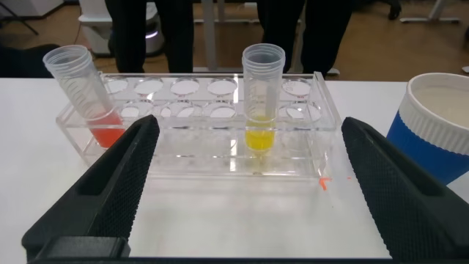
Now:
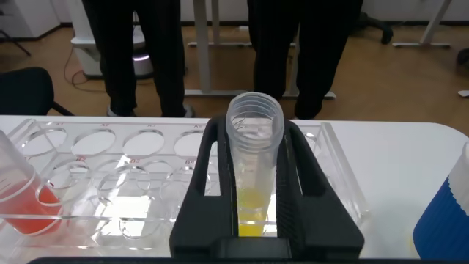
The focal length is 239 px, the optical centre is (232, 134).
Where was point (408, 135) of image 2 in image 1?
[388, 91]
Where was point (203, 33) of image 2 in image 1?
[209, 10]
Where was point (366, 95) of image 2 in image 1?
[370, 72]
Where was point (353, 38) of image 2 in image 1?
[360, 14]
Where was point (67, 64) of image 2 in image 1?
[74, 43]
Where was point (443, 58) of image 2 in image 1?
[451, 33]
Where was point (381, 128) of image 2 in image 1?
[367, 86]
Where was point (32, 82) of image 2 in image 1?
hidden
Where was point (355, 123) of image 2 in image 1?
[346, 83]
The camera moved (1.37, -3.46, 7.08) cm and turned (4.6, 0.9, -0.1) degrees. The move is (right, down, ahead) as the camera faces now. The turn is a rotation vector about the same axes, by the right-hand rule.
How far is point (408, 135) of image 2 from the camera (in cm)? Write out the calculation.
Match in image 1: (388, 91)
Lens distortion: small
Without the rotation = (388, 91) rotated by (-4.6, -0.9, 0.1) degrees = (381, 111)
Disparity in x = 381 - 408 = -27 px
Pixels from centre = 381 - 232 = 149 px
Depth = (focal length × move right - pixels from centre × move ahead) / disparity = (239 × 1.37 - 149 × 7.08) / (-27) = (327.43 - 1054.92) / (-27) = -727.49 / (-27) = 26.9 cm
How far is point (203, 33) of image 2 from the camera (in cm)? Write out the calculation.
Match in image 1: (209, 10)
Lens distortion: small
Without the rotation = (209, 10) rotated by (-4.6, -0.9, 0.1) degrees = (206, 33)
Disparity in x = 206 - 203 = 3 px, too small to triangulate
Depth ≈ 138.6 cm
